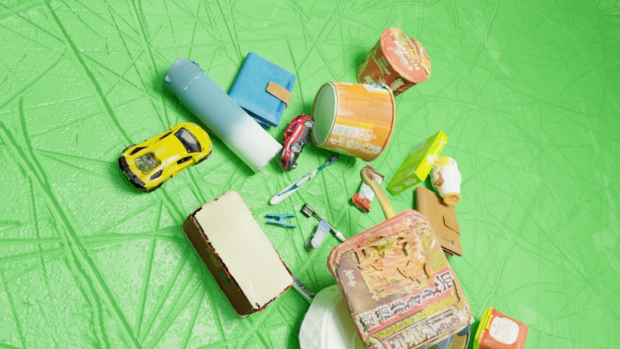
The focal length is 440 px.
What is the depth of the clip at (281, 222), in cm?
73.5
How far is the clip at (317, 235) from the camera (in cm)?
75.3
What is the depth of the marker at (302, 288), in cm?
70.1
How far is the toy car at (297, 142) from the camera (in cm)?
79.2
